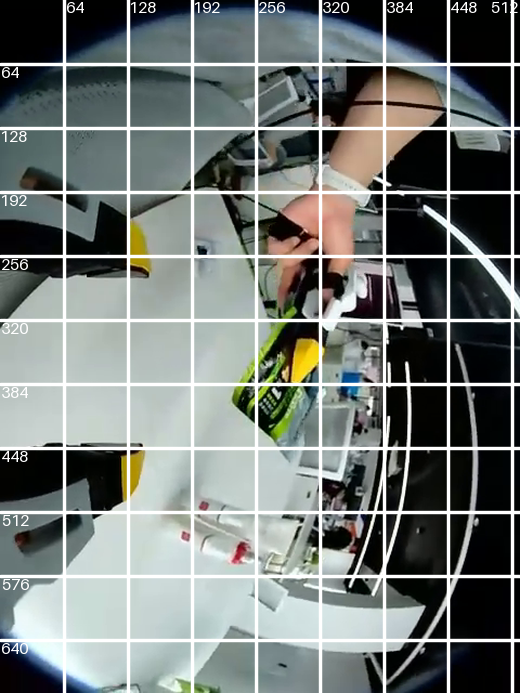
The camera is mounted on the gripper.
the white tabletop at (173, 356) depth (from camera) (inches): 11.8
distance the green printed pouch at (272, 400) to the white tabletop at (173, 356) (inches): 6.2
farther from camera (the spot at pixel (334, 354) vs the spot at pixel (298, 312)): spot at pixel (334, 354)
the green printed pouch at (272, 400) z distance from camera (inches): 8.3
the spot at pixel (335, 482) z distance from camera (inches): 82.0
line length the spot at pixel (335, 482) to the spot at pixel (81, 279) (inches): 102.4
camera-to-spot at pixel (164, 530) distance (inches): 10.8
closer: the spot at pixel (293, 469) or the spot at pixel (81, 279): spot at pixel (81, 279)
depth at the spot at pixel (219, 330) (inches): 15.3
